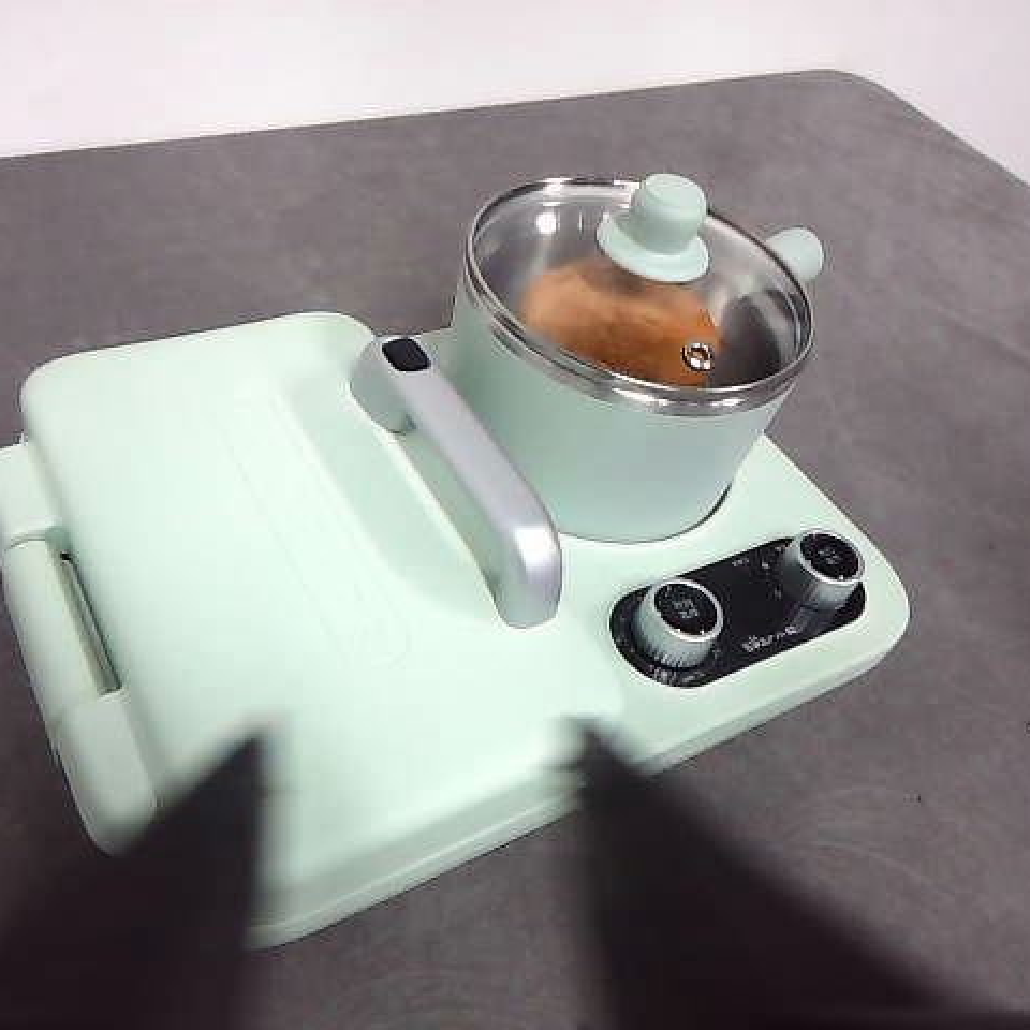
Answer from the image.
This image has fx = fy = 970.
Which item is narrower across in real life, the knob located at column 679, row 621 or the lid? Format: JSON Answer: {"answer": "knob"}
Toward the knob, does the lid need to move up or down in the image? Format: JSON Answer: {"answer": "down"}
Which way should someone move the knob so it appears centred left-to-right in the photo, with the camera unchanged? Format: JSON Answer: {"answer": "left"}
